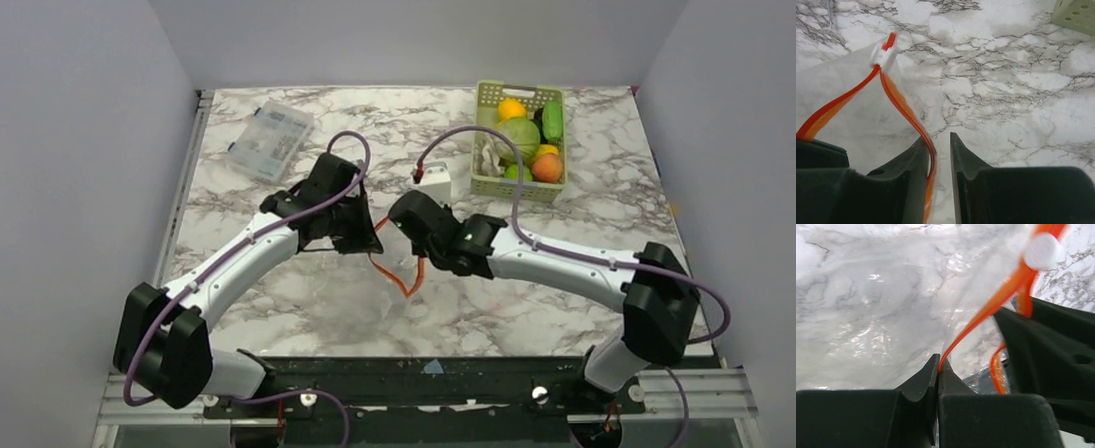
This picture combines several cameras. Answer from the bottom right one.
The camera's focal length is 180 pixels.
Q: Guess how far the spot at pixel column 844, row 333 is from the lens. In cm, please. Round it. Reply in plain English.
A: I'd say 22 cm.
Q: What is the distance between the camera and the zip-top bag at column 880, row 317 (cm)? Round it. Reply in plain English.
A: It's about 23 cm away.
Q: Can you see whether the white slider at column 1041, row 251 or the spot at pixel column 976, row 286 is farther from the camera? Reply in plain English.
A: I think the spot at pixel column 976, row 286.
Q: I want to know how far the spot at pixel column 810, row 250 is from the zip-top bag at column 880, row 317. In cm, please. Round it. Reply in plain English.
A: 9 cm
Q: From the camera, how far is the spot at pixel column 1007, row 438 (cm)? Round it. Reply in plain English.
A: Close to 3 cm.
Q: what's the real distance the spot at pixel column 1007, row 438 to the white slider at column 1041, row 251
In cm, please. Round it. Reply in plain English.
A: About 10 cm, straight-line.
